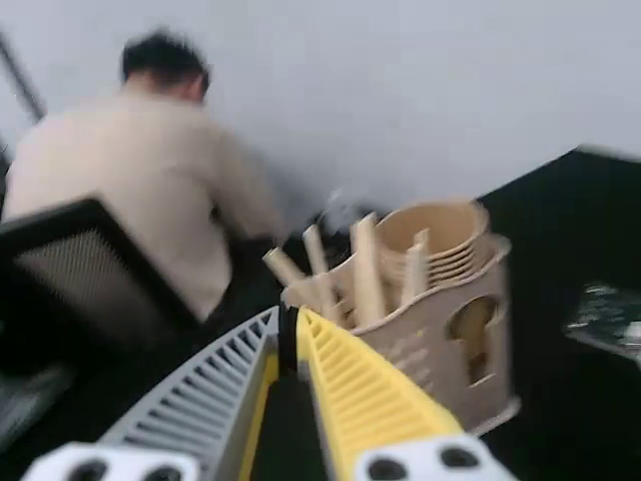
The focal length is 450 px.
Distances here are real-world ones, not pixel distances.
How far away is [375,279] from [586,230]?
354mm

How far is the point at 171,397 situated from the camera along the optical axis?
91mm

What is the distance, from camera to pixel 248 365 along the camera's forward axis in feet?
0.34

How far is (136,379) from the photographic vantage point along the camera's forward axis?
1.780 ft

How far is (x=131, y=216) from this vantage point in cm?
65.3

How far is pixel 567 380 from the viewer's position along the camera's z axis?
40.0cm

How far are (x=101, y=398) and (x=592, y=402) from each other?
0.51 metres

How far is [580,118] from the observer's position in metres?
0.70

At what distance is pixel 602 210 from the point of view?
58.2cm

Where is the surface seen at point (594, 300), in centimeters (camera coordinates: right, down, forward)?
(28.1, 5.8, 46.5)

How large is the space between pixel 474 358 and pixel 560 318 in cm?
14.5

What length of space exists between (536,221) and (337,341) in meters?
0.56

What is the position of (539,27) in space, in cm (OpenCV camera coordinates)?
(33.3, -32.8, 69.0)

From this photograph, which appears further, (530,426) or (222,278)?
(222,278)

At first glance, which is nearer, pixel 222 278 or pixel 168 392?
pixel 168 392

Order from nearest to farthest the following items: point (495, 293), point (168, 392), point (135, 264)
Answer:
point (168, 392), point (495, 293), point (135, 264)

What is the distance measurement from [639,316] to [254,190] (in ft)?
1.95

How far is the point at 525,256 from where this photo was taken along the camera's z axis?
0.55m

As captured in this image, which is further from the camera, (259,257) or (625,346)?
(259,257)

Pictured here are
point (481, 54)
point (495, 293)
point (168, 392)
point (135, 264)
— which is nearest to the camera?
point (168, 392)

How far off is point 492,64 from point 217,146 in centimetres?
48.4

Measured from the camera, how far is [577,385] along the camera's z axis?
15.51 inches

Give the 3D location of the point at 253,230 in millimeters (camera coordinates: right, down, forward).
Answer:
(-122, -23, 833)
